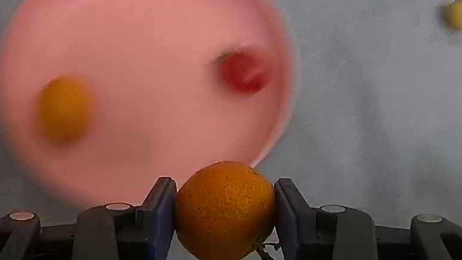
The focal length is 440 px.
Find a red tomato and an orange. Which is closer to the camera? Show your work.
Red tomato: at (244, 69), depth ≈ 28.9 cm
Orange: at (224, 208), depth ≈ 12.5 cm
Depths: 12.5 < 28.9
Closer to the camera: orange
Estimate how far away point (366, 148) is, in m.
0.30
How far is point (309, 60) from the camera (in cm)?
32.4
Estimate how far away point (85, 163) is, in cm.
26.8
